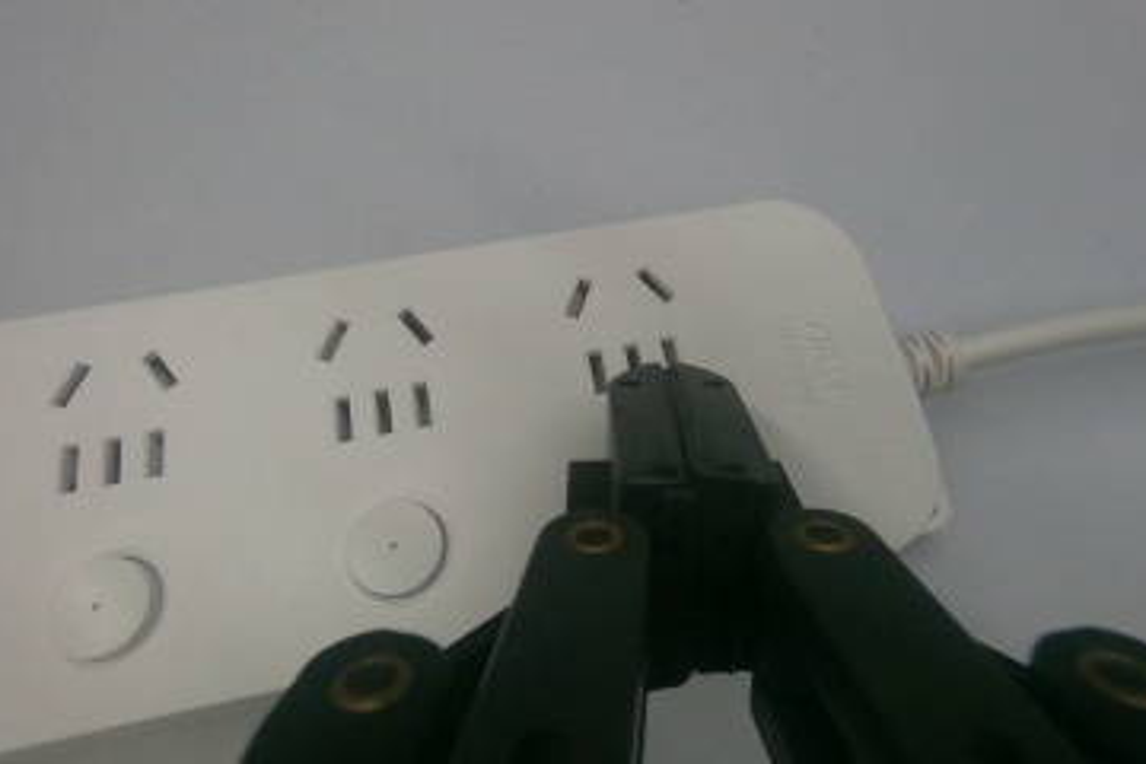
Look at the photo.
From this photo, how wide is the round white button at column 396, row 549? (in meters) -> Approximately 0.014 meters.
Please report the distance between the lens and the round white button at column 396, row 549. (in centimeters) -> Approximately 10.2 centimeters.
